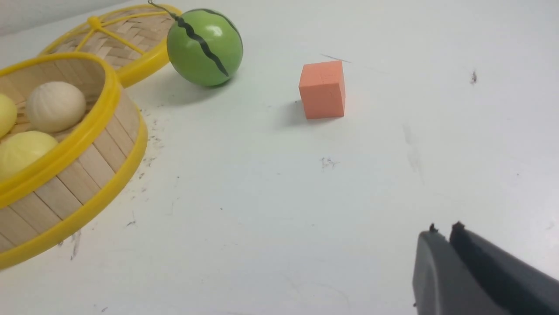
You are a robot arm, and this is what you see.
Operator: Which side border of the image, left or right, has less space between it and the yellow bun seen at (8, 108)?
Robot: left
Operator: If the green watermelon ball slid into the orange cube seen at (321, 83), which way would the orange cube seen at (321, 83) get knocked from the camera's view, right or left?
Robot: right
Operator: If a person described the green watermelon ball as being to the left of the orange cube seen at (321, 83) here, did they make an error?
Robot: no
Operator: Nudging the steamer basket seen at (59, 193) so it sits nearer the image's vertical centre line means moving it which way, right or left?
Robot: right
